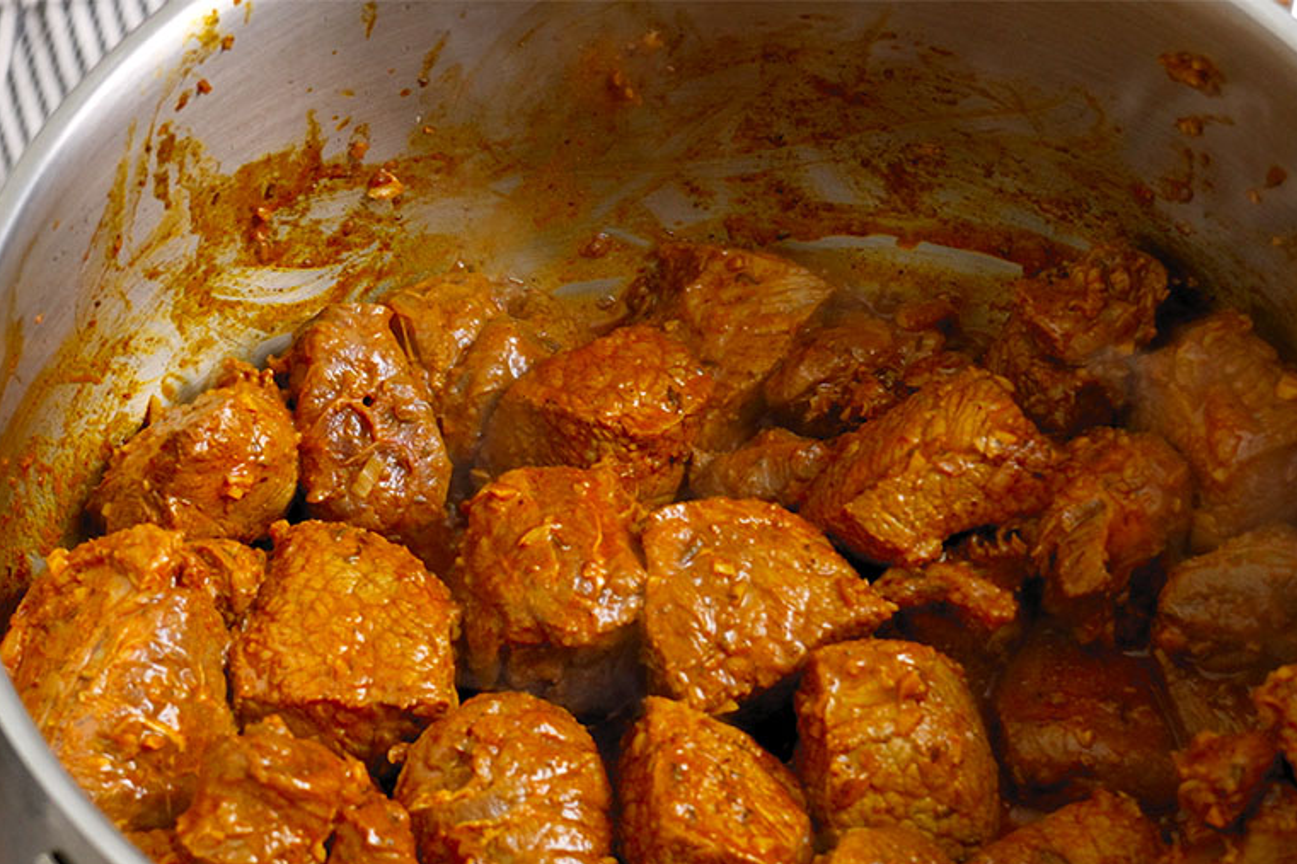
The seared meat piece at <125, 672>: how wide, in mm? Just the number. 34
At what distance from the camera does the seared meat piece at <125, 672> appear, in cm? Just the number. 43
